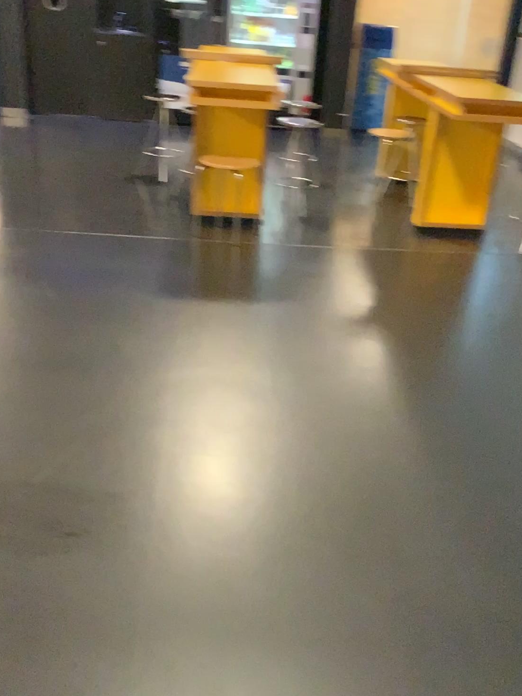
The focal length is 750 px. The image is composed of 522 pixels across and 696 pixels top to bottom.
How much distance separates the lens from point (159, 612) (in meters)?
1.82

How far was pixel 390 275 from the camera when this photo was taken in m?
4.21

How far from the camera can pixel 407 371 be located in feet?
10.3

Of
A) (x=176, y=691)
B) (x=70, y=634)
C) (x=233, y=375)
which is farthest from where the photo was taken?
(x=233, y=375)

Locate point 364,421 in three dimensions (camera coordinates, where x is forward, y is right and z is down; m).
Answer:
(2.75, 0.38, 0.27)

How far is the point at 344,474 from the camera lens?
95.7 inches

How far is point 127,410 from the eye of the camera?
2.69 meters

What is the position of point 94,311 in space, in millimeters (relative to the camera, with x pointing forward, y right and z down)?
(3490, -763, -168)

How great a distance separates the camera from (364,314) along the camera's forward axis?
3.68 metres

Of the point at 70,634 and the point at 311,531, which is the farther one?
the point at 311,531

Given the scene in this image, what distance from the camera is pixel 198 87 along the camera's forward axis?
4656mm

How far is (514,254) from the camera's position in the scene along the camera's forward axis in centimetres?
468

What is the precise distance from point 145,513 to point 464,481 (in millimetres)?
1032

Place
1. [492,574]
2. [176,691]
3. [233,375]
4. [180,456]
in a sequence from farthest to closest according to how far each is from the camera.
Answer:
[233,375] → [180,456] → [492,574] → [176,691]

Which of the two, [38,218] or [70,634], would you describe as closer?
[70,634]

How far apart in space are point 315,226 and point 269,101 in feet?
2.69

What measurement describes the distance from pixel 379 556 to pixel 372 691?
0.46m

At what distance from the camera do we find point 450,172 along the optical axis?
4.90m

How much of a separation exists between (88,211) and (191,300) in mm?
1621

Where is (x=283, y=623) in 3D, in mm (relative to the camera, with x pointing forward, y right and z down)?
(1813, 55, 672)

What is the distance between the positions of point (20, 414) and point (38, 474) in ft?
1.26

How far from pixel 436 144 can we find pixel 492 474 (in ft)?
9.83

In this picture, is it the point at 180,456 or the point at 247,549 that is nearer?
the point at 247,549
